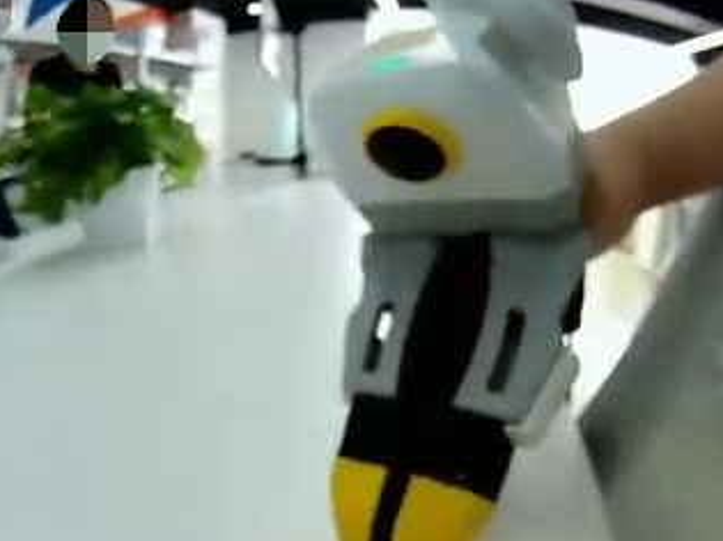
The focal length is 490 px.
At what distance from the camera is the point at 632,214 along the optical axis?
20.3 centimetres

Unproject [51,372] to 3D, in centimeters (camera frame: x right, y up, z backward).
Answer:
(-22.7, -6.2, -30.1)

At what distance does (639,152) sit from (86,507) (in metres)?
0.301

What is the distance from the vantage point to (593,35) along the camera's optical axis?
4321mm

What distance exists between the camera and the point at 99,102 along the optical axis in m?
0.664

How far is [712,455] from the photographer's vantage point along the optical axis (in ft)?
0.541

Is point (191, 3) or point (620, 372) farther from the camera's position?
point (191, 3)

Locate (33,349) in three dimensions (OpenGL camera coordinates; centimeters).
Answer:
(-27.8, -5.1, -34.5)

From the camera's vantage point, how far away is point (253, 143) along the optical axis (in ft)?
16.453

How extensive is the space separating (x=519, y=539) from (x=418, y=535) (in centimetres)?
6.4

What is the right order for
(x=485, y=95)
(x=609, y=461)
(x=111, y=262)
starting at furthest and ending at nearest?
(x=111, y=262)
(x=609, y=461)
(x=485, y=95)

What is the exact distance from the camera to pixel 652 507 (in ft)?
0.584

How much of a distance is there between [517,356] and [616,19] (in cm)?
562.5

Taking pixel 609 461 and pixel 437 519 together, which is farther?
pixel 609 461

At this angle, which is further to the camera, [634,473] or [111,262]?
[111,262]

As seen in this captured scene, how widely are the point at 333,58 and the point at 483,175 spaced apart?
5.404 meters

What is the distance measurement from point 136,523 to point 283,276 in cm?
37.6

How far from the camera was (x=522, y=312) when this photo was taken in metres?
0.141

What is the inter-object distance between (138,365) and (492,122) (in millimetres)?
283

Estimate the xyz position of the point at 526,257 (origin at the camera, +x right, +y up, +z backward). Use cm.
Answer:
(5.1, 0.6, -14.7)

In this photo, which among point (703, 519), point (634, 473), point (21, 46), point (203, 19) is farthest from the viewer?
point (203, 19)

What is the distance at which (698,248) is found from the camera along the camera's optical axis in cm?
21.6

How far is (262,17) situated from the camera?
182.6 cm
